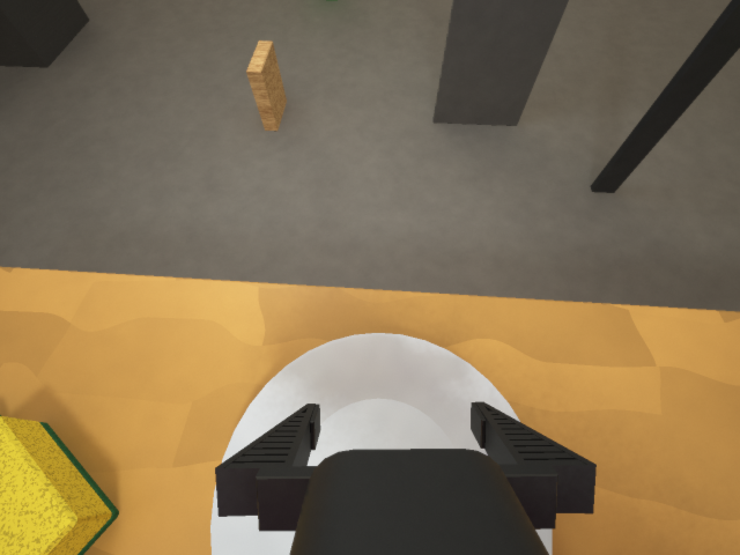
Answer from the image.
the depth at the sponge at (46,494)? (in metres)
0.19 m.
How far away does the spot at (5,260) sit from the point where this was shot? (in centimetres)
124 cm.
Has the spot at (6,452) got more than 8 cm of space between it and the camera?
Yes.
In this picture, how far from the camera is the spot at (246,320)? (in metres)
0.28 m.
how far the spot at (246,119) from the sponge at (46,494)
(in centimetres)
168 cm.
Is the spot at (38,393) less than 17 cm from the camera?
No.
